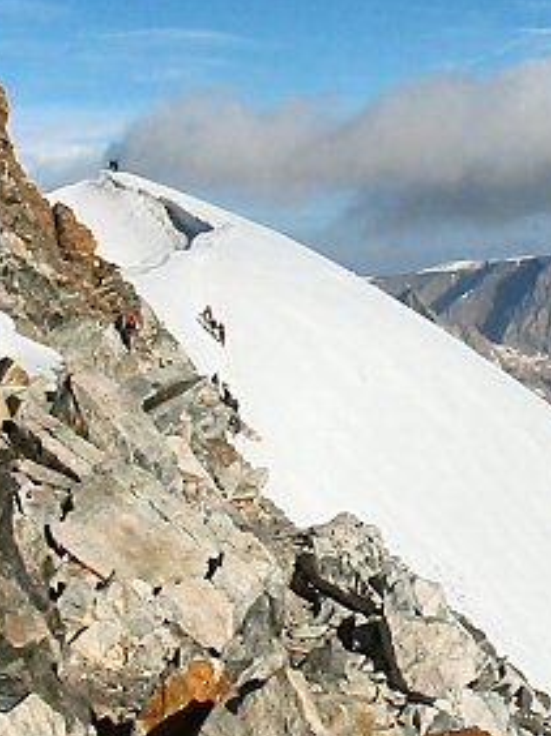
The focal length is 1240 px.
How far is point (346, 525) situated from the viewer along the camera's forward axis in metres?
24.6

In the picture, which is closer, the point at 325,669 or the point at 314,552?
the point at 325,669

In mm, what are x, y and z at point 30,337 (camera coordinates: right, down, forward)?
(-4422, -565, 23025)

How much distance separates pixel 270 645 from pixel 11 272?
11.2 metres

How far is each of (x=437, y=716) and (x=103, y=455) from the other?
6.17 metres

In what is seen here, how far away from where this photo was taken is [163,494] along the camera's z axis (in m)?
18.9

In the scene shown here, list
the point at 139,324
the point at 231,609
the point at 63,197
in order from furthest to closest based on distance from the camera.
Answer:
the point at 63,197 > the point at 139,324 > the point at 231,609

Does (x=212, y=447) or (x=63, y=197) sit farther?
(x=63, y=197)

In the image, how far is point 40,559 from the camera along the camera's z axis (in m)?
16.3

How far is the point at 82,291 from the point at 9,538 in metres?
14.3

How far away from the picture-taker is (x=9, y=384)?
63.0ft

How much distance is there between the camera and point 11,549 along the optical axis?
15.9 m

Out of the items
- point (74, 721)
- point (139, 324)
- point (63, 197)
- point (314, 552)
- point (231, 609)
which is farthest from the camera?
point (63, 197)

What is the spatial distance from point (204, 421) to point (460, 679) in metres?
8.21

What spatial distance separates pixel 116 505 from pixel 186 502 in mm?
2343

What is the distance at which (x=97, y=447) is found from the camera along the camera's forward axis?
62.8 feet

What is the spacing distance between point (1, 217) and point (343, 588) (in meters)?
12.9

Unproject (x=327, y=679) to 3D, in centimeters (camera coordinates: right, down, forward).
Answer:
(80, 466, 1888)

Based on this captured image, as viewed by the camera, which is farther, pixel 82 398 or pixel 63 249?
pixel 63 249

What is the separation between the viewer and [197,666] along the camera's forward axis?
16703 mm

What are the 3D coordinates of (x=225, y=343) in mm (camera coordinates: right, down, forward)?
(-1637, -855, 42132)

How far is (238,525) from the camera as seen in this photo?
2201cm

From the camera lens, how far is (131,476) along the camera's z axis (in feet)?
61.0
